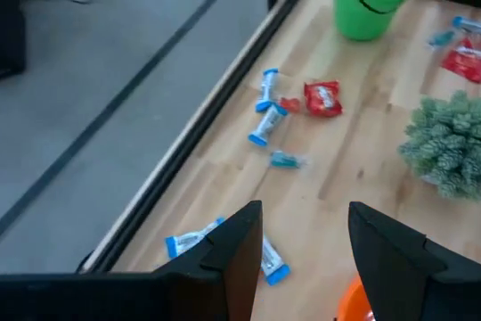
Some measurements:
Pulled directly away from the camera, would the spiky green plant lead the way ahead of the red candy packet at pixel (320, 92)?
no
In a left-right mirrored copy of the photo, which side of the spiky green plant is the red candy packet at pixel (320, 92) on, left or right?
right
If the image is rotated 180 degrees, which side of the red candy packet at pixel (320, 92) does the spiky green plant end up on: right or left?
left
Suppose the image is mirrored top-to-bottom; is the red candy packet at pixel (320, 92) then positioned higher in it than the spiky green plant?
no
